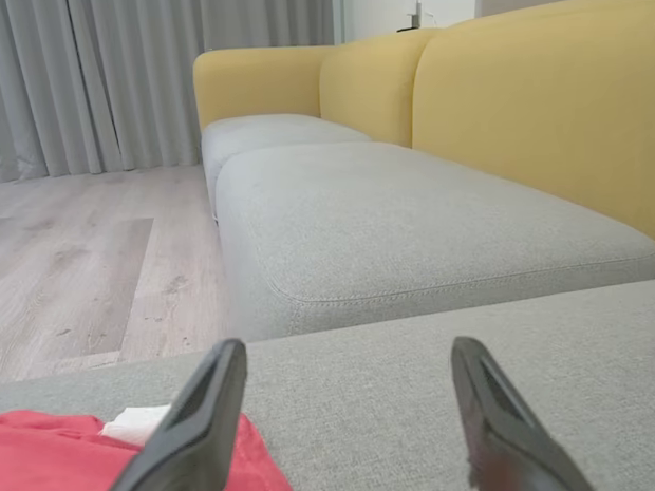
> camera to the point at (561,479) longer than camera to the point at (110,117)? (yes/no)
No
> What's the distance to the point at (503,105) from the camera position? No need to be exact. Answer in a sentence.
I'd estimate 1124 millimeters.
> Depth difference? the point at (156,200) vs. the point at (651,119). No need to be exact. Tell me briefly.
About 1798 millimeters.
